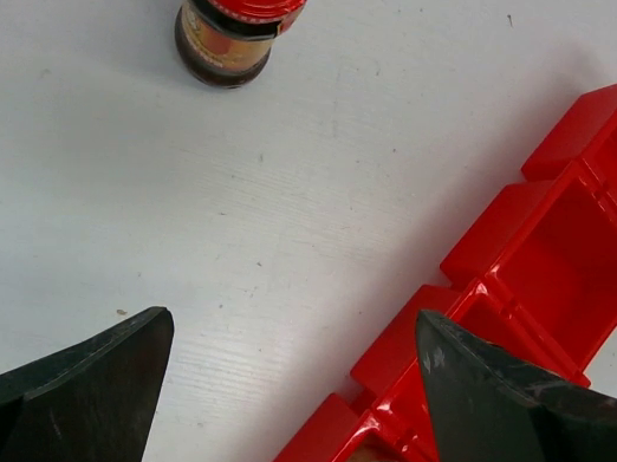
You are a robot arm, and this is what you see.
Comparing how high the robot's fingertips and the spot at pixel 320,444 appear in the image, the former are higher.
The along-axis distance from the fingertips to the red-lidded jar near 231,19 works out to 15.7cm.
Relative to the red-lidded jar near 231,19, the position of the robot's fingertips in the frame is lower.
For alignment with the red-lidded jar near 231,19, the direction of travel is left.
